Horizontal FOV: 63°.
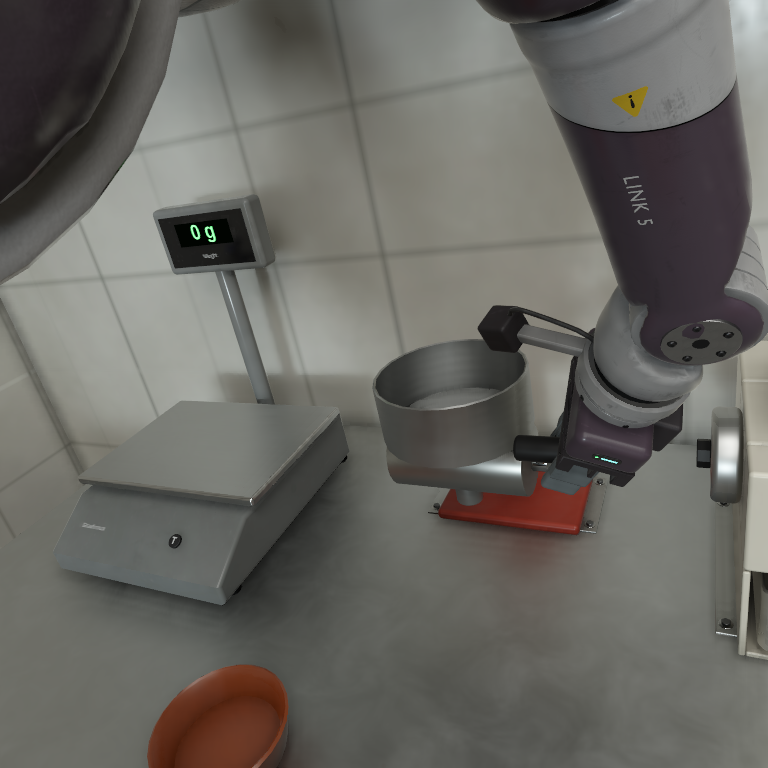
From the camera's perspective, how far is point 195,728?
60.8cm

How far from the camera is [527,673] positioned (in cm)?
59.7

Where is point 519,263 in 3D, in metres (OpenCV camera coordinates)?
(0.182, -0.162, 0.846)

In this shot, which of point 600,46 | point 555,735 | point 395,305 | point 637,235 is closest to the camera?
point 600,46

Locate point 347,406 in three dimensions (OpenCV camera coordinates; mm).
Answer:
(-63, 39, 1095)

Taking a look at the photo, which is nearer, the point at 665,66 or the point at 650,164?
the point at 665,66

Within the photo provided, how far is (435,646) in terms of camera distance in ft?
2.119

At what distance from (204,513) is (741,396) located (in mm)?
621

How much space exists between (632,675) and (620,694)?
2.4 centimetres

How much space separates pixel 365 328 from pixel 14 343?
877 millimetres

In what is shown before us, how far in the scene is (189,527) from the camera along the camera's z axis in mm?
796

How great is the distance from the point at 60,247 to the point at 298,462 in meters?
0.707

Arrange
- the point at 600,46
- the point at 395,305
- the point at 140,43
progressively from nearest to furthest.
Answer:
the point at 140,43, the point at 600,46, the point at 395,305

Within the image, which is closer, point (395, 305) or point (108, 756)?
point (108, 756)

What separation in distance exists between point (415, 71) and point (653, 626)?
0.687 meters

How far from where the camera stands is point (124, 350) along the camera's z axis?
1272 mm

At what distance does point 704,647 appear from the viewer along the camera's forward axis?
58.4cm

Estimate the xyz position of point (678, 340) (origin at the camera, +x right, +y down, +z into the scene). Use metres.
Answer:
(0.148, -0.022, 0.316)

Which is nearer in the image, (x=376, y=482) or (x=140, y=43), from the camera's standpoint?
(x=140, y=43)

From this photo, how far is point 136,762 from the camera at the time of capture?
0.595m

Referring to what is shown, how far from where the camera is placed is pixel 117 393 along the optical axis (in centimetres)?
134.9

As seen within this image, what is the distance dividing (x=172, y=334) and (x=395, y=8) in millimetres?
697

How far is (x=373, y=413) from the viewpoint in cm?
107.8
